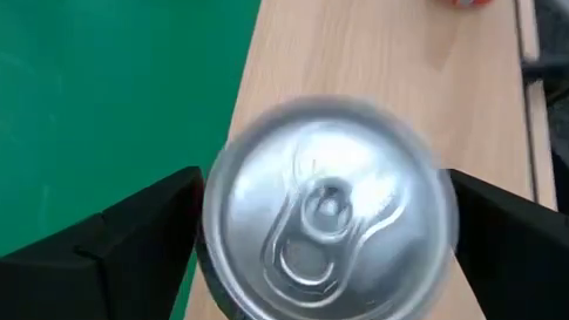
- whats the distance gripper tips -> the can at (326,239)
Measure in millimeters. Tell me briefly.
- I'd put it at 29 millimetres.
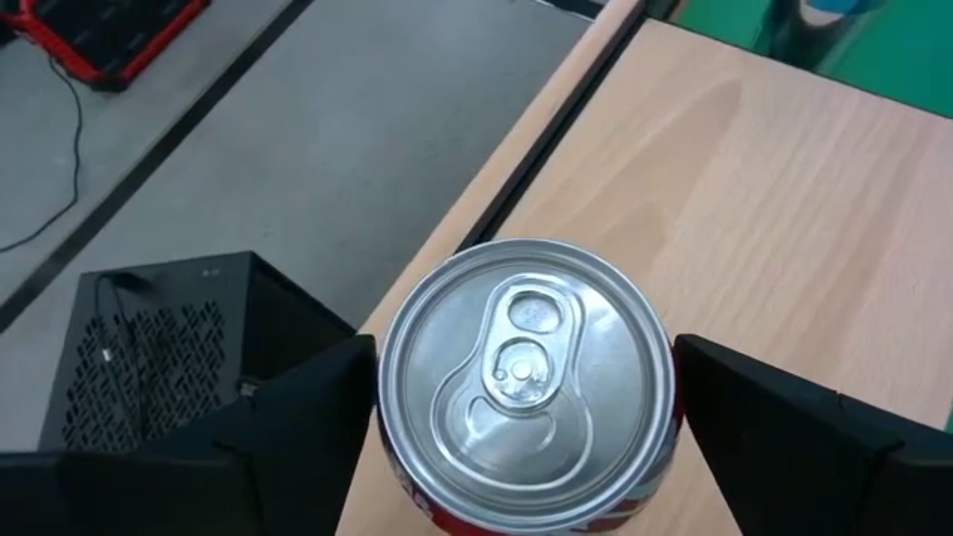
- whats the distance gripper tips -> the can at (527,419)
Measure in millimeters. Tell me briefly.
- I'd put it at 29 millimetres.
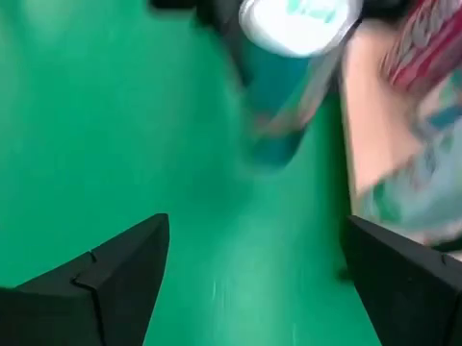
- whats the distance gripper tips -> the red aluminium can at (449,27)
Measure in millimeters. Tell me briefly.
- I'd put it at 313 millimetres.
